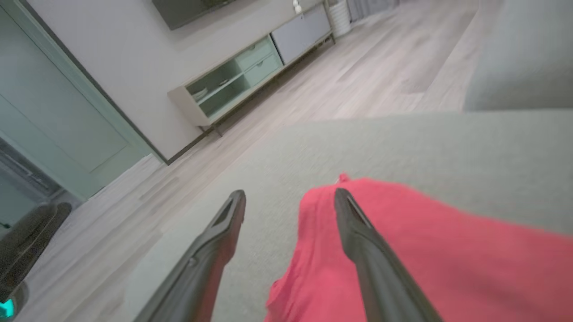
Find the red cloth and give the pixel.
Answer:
(425,237)

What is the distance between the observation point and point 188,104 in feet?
6.108

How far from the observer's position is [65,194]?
2.326 m

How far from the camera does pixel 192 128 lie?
83.47 inches

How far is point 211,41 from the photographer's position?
2.100 metres

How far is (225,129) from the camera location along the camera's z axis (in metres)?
2.087

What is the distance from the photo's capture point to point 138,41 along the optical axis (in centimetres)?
172.8

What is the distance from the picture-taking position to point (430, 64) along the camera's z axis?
1.220 m

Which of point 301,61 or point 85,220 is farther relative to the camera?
point 301,61

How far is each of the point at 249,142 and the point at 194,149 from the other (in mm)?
749

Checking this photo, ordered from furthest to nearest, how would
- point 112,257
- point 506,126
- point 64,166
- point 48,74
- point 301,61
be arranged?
point 301,61
point 64,166
point 48,74
point 112,257
point 506,126

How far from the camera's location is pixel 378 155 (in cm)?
27.6

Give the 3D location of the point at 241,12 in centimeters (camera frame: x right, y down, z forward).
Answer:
(-47.5, -172.2, 224.2)

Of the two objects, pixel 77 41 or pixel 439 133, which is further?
pixel 77 41

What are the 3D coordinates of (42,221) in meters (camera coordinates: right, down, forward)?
(-2.274, 0.400, 1.936)

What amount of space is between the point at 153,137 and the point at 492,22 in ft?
8.551

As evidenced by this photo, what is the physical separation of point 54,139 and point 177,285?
9.734 feet

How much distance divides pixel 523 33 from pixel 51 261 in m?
2.690
